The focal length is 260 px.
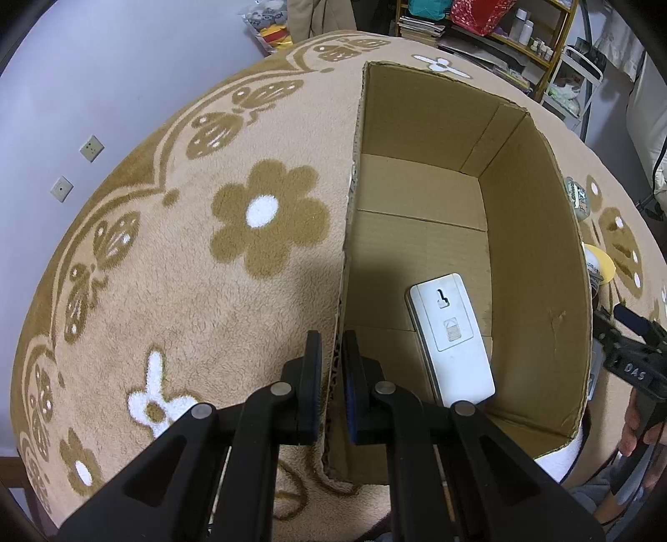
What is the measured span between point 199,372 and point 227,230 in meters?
0.128

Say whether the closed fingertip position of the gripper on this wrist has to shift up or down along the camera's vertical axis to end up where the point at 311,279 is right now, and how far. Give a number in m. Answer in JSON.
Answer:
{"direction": "up", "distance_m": 0.029}

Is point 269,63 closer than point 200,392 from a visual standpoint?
No

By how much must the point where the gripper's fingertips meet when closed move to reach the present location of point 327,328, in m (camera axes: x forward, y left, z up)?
(0.061, 0.002, -0.007)

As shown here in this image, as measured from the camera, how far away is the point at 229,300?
0.658 feet

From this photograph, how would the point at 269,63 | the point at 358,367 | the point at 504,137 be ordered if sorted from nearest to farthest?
the point at 358,367
the point at 504,137
the point at 269,63

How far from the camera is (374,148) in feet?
0.758

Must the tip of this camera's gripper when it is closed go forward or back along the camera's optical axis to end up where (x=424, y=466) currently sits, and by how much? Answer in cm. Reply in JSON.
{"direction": "back", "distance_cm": 8.5}

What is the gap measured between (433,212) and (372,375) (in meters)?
0.181

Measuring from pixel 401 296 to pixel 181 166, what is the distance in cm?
29.0

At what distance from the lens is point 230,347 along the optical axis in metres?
0.189

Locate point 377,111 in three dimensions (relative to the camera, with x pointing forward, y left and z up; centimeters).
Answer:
(18.5, -4.0, 13.6)

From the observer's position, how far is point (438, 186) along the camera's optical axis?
0.229 meters

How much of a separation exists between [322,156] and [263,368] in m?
0.206

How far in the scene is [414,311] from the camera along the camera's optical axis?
0.185m

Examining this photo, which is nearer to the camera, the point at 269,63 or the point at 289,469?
the point at 289,469

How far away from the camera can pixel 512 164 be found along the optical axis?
0.167 metres

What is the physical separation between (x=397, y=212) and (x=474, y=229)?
0.078 metres

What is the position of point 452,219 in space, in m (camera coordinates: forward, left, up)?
(0.218, -0.114, 0.049)

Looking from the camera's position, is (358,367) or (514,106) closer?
(358,367)

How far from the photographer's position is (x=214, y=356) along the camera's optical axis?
18.6 centimetres

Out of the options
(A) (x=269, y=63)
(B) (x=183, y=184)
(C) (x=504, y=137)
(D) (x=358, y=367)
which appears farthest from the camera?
(A) (x=269, y=63)

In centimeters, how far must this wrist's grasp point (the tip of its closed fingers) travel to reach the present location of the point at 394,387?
5.8

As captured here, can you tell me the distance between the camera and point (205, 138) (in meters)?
0.277

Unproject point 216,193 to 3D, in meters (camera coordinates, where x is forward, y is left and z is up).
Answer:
(0.238, 0.116, 0.081)

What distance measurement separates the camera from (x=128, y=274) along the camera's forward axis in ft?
0.691

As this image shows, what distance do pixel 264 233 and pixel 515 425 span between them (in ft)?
0.832
